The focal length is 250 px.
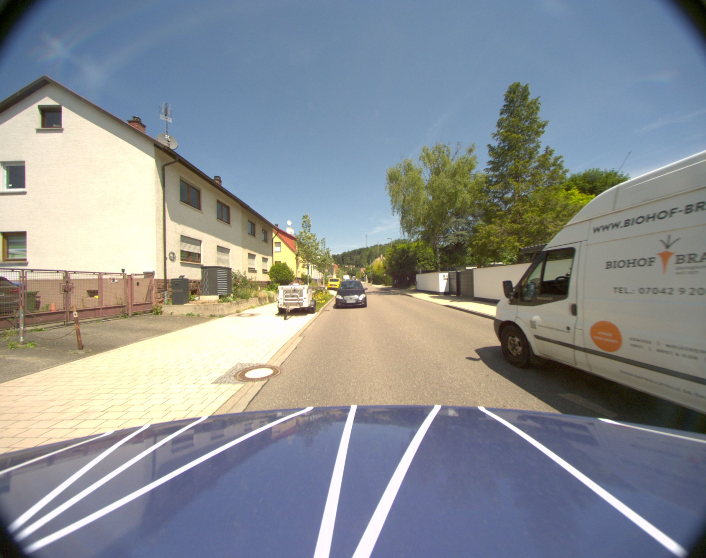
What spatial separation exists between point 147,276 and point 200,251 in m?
3.72

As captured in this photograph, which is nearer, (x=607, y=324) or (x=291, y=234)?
(x=607, y=324)

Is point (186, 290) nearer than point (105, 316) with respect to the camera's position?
No

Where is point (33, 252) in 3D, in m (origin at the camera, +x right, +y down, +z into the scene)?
(-13.48, -1.24, 10.40)

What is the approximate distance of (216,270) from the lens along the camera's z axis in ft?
41.0

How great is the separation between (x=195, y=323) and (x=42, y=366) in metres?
4.81

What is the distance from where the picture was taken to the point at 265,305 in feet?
50.8

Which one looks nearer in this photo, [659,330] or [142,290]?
[659,330]

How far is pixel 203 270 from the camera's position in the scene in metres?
13.9

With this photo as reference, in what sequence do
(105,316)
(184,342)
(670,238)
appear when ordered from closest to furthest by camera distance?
(670,238)
(184,342)
(105,316)

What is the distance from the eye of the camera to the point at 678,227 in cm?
212

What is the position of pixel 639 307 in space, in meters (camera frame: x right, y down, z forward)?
(2.68, 0.24, 2.33)

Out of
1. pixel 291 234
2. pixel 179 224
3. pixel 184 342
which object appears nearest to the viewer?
pixel 184 342

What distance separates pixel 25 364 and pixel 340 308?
1060cm

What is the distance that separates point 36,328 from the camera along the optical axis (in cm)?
659

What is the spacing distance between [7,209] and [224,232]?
840 centimetres

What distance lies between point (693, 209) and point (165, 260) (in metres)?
14.4

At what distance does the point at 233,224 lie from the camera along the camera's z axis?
1746 centimetres

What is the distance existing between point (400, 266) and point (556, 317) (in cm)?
2853

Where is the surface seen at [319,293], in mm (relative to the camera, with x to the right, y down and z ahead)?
(-2763, 913, 19483)

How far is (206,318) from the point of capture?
10.5 m

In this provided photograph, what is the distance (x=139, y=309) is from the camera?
982cm

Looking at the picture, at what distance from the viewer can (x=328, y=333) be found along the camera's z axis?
312 inches
